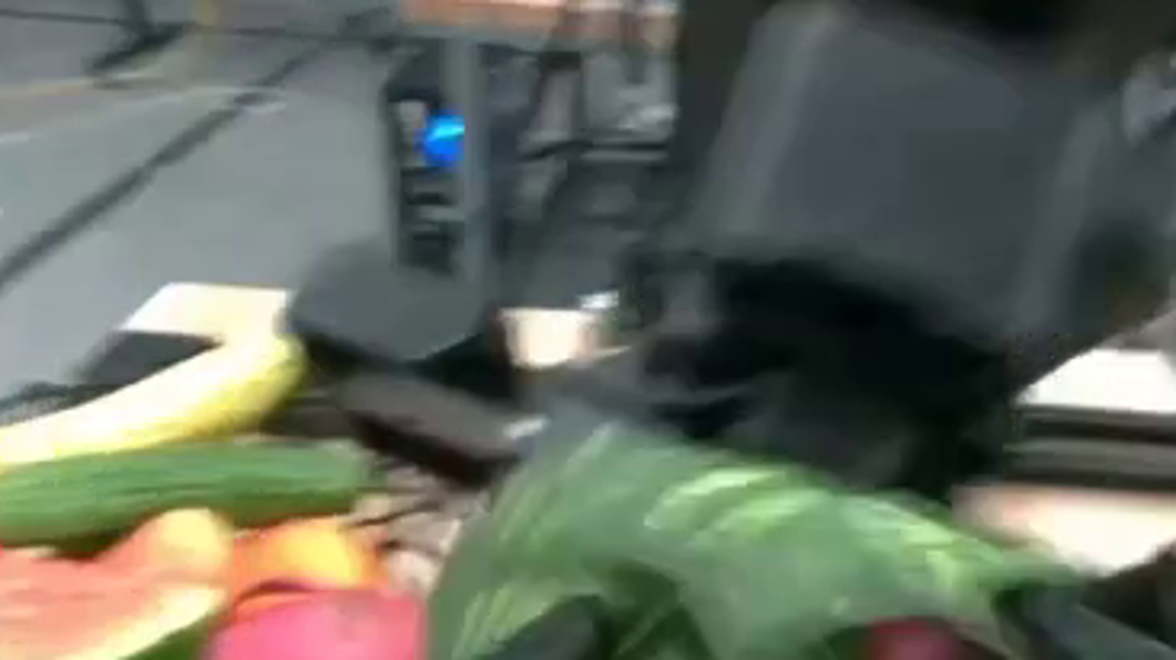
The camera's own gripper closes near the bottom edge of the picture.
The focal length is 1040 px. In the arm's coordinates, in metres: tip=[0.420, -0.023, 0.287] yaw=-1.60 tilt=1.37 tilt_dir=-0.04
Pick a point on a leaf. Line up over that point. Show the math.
Leaf: at (728, 594)
Where the gripper would land: (801, 640)
Error right in the image ≈ -0.008 m
Error up in the image ≈ 0.003 m
Image right, in the arm's axes = (cos(yaw), sin(yaw)) = (cos(-1.60), sin(-1.60)) = (-0.029, -1.000)
Image up, in the arm's axes = (-sin(yaw), cos(yaw)) = (1.000, -0.029)
Move = error right × image right + error up × image up = -0.008 × (-0.029, -1.000) + 0.003 × (1.000, -0.029) = (0.003, 0.008) m
Target = tip + move = (0.420, -0.023) + (0.003, 0.008) = (0.423, -0.015) m
Distance to move = √(0.003² + 0.008²) = 0.009 m
Lined up before moving (within 0.02 m)? 0.009 < 0.02, so yes
